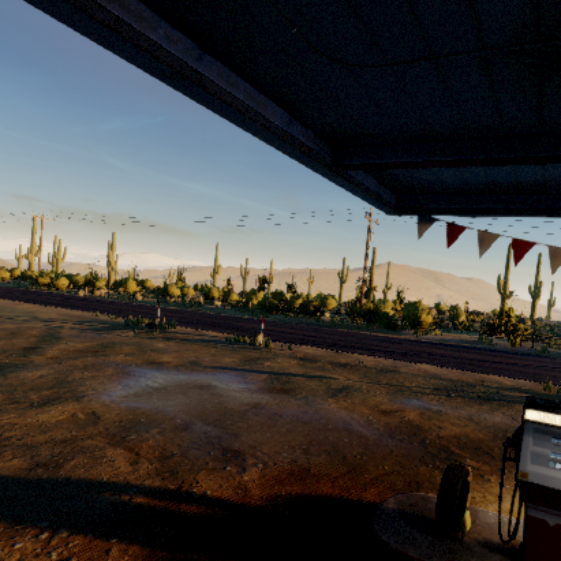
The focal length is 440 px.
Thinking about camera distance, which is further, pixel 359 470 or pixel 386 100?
pixel 359 470

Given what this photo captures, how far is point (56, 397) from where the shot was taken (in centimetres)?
912

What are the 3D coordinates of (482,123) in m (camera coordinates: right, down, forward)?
(1.89, -1.45, 3.97)

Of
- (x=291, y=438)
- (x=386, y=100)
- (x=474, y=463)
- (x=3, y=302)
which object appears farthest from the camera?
(x=3, y=302)

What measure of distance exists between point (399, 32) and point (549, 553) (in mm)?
4483

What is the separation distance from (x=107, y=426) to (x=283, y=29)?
6.77 meters

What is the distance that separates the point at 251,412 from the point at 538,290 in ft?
211

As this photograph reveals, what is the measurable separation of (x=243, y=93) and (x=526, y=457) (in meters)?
4.08

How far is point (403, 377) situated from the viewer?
12.6 metres

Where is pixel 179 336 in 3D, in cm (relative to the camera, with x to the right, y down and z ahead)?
(-408, 241, 1865)

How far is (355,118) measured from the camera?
14.1 feet

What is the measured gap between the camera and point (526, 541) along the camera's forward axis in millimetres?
3686

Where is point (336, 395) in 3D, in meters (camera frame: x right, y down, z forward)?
(1.40, 2.82, 10.38)

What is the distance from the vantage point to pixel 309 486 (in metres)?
5.67

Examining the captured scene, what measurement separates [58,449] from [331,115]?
5806mm

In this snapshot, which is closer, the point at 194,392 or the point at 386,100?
the point at 386,100

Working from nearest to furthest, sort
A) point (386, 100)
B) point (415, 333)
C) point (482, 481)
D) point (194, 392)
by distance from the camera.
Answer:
point (386, 100) → point (482, 481) → point (194, 392) → point (415, 333)

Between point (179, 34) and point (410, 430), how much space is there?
7.33 m

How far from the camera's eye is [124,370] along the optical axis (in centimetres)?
1194

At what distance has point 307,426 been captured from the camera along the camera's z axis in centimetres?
801

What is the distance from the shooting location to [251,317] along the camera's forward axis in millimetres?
32150

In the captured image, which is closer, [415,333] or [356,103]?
[356,103]

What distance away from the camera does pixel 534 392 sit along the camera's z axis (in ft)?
37.8
